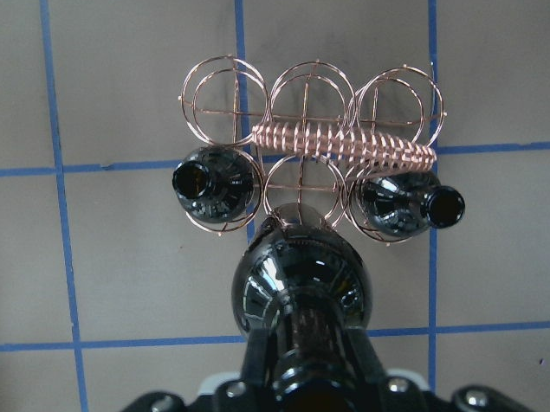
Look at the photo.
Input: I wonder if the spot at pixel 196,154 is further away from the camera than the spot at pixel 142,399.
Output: yes
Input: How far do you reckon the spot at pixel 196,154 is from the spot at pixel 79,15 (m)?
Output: about 0.29 m
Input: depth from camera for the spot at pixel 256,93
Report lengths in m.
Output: about 0.50 m
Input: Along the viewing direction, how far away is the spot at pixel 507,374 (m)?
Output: about 0.54 m
